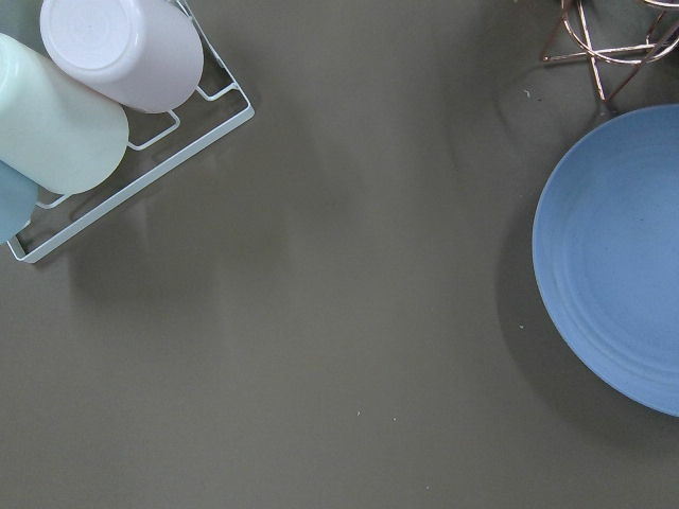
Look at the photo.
> Distance from the point at (603, 435) to the point at (119, 408)? (Unit: centimeters) Format: JSON
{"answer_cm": 36.0}
> What's the distance from my viewpoint to the point at (119, 408)? (Unit: centimeters) Format: JSON
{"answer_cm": 38.2}
> Give the depth of the point at (501, 436) relative to the camera. (Unit: centimeters) Format: JSON
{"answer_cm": 35.6}
